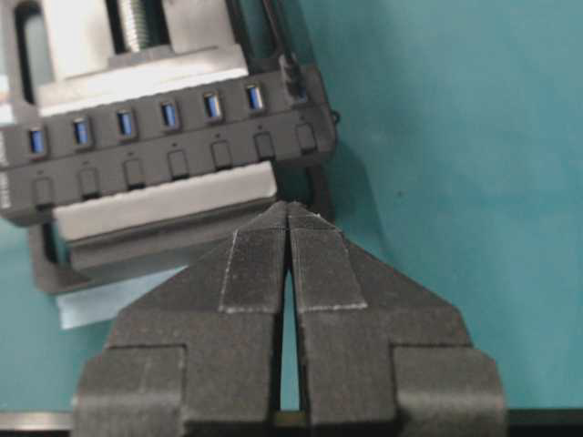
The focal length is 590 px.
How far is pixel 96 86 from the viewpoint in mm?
285

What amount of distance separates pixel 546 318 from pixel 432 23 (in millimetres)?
187

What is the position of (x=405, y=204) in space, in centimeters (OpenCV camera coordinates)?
(6.6, -1.2, 33.4)

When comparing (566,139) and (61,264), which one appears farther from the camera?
(566,139)

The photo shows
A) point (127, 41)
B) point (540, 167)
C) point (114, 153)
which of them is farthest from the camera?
point (540, 167)

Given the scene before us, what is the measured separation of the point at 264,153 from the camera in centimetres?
28.0

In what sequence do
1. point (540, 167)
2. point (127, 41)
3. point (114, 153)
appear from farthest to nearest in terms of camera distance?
point (540, 167)
point (127, 41)
point (114, 153)

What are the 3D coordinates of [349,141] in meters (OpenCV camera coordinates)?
(0.035, -0.048, 0.342)

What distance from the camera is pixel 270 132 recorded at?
0.281m

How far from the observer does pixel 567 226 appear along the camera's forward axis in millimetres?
333

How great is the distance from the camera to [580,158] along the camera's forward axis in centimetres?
34.4

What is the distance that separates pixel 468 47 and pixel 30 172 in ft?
0.849

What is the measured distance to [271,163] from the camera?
283mm

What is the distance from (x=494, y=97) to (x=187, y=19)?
18.4cm

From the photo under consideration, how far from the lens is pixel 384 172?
13.31 inches

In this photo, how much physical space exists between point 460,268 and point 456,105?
0.322 feet

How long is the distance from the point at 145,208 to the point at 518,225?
8.07 inches

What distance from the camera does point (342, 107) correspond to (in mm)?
347

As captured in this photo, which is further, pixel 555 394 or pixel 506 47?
pixel 506 47

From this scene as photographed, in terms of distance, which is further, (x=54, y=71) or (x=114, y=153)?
(x=54, y=71)

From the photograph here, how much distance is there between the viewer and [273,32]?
352 millimetres

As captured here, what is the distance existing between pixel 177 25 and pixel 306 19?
8.3 centimetres

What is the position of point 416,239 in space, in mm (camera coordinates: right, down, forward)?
(71, 8, 329)
